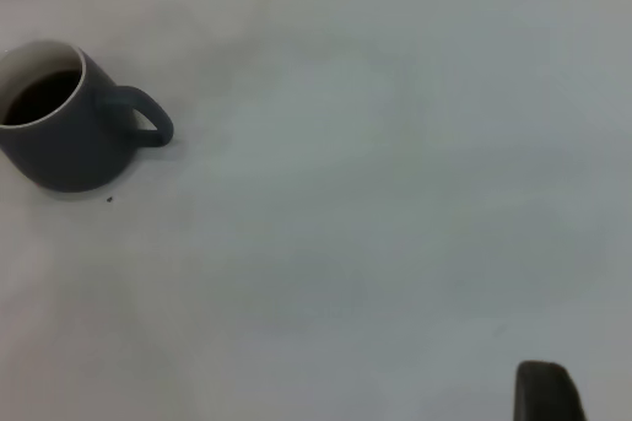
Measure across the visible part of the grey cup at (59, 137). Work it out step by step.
Actual size ≈ 9.5 cm
Edges: (31, 180), (103, 72)
Size in pixels = sqrt((103 - 31)^2 + (180 - 72)^2) = 130 px
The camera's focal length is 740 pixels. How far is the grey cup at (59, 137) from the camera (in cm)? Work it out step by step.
Depth = focal length * actual size / size in pixels = 740 * 9.5 / 130 = 54.1 cm
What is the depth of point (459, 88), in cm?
59.1
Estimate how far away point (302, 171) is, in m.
0.565
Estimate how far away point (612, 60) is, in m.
0.592
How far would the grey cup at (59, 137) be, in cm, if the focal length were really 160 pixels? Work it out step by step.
Depth = focal length * actual size / size in pixels = 160 * 9.5 / 130 = 11.7 cm
